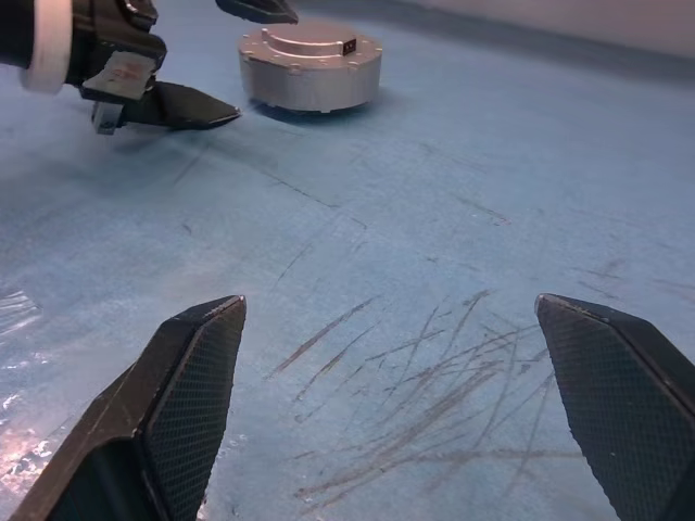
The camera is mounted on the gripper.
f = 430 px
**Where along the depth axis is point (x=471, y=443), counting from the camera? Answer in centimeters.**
12.9 centimeters.

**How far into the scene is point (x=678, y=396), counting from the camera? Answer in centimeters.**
6.3 centimeters.

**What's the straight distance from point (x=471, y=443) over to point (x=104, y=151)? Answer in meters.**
0.238 meters.

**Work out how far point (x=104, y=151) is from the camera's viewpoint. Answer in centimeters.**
24.1 centimeters.

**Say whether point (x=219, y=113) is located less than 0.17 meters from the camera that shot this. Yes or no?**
No.

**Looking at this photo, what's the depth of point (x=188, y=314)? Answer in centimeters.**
8.4 centimeters.

